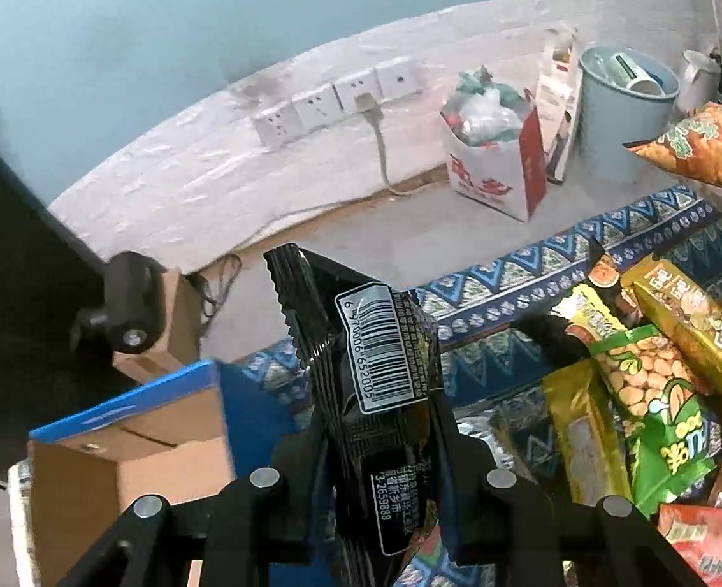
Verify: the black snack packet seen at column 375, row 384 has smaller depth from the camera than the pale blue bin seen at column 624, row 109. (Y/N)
Y
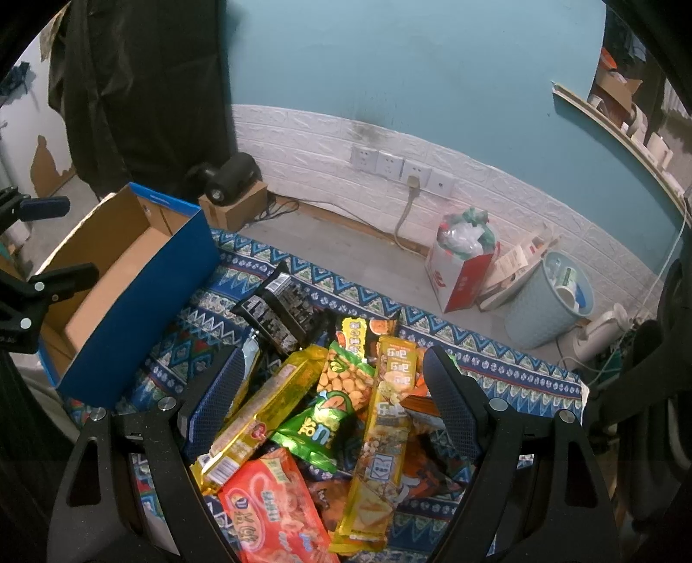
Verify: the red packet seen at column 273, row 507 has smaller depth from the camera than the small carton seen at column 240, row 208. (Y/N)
Y
